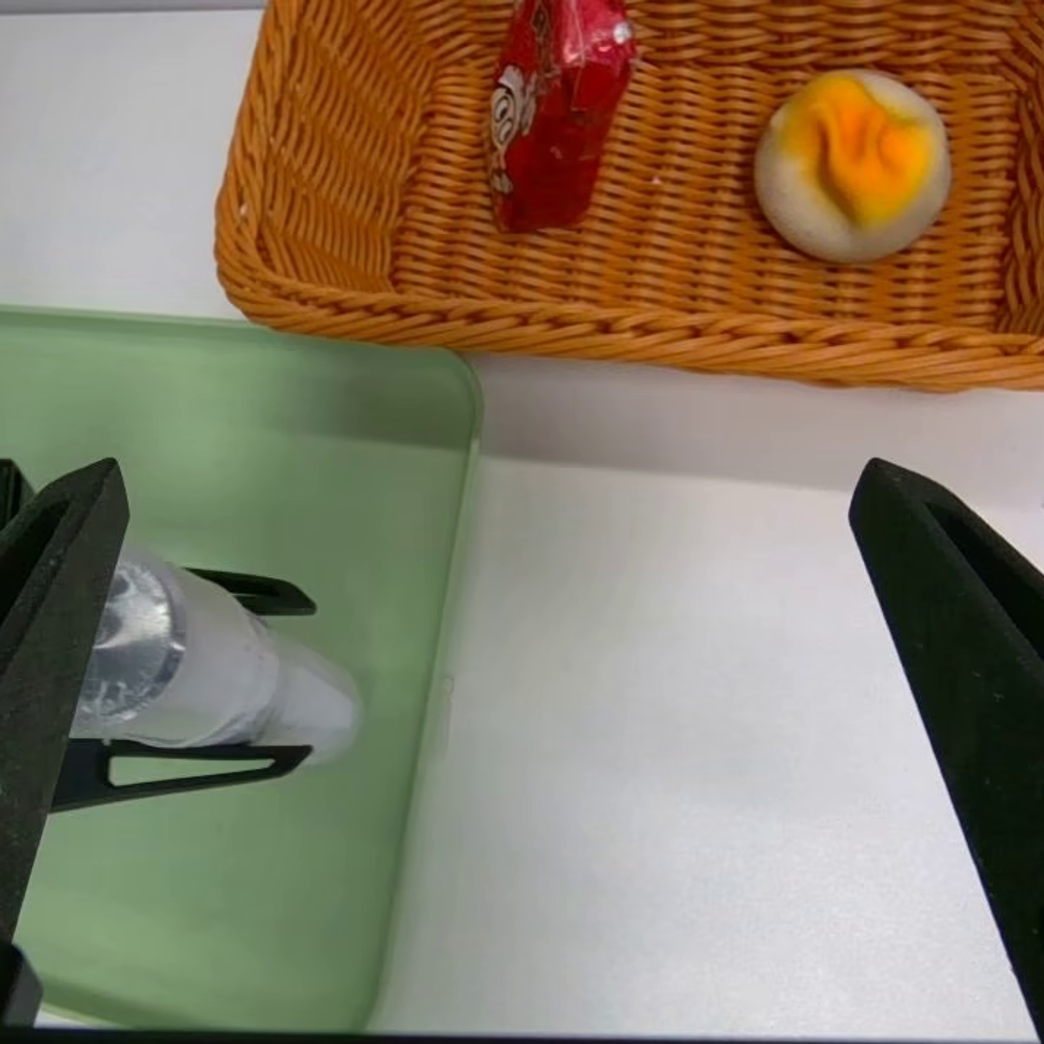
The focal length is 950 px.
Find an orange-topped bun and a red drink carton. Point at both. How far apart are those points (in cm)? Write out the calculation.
Orange-topped bun: pixel (848, 146), depth: about 31.4 cm
Red drink carton: pixel (550, 88), depth: about 29.0 cm
Offset across the image: about 10.3 cm
Depth offset = 31.4 - 29.0 = 2.4 cm
Total distance = sqrt(offset across the image^2 + depth offset^2) = sqrt(10.3^2 + 2.4^2) = 10.6 cm
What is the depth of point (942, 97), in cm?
34.6
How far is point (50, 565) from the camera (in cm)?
9.4
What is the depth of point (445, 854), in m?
0.33
